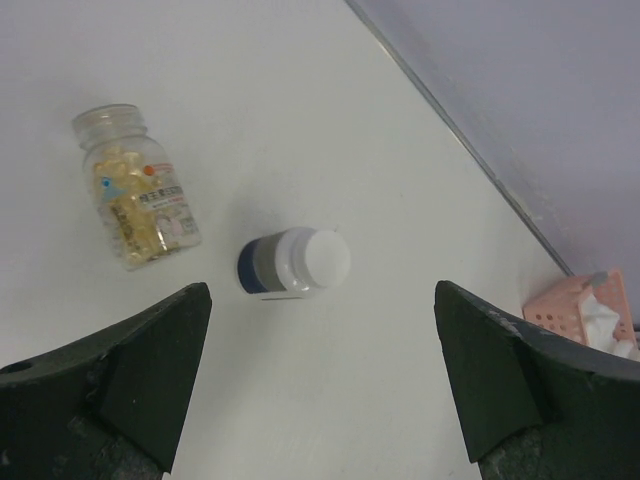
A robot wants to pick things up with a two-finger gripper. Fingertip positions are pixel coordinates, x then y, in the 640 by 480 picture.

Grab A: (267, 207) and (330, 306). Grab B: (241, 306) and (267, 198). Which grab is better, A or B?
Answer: A

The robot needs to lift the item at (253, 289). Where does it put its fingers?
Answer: [[289, 215], [303, 312]]

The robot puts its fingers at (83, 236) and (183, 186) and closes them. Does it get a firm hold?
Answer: Yes

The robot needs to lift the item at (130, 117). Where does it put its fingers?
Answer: [[64, 219], [182, 165]]

